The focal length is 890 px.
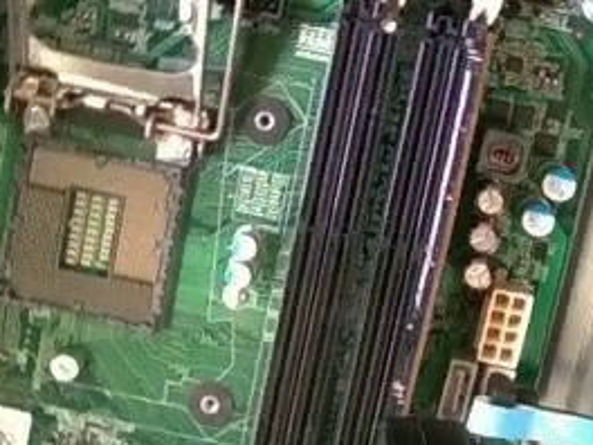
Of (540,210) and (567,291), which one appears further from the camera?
(567,291)

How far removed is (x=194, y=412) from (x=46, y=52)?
0.319 ft

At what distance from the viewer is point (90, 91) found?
0.21 metres

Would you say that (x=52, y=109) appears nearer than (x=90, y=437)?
Yes

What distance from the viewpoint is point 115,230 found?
0.742 feet

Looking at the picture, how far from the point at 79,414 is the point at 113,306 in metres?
0.03

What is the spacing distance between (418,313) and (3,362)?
0.11m

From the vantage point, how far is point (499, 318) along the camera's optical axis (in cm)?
21.1

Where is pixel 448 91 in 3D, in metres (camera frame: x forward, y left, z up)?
(0.206, -0.036, 0.031)

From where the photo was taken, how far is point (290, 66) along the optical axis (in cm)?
21.5

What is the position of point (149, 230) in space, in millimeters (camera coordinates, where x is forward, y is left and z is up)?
(224, 36, -2)

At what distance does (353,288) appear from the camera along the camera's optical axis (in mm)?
218

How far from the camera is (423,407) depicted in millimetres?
221

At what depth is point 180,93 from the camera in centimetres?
21.1

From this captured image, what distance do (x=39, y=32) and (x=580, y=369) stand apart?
16.3cm

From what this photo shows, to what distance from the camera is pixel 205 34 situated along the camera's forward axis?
0.20 meters

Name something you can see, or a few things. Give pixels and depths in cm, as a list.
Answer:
- open processor socket (104, 216): 22.6 cm
